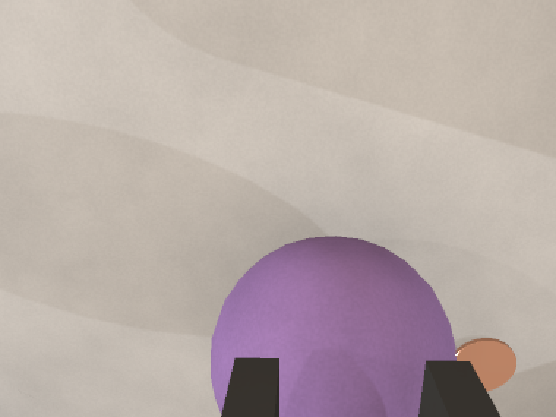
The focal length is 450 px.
the ball located at column 337, row 356 camera distance: 92 millimeters
camera range to the spot at pixel column 256, row 3: 122 millimeters
deeper object, the coin located at column 489, row 360 vs the spot at pixel column 439, row 56: the coin located at column 489, row 360
viewer distance to the spot at pixel column 100, row 258: 156 millimeters
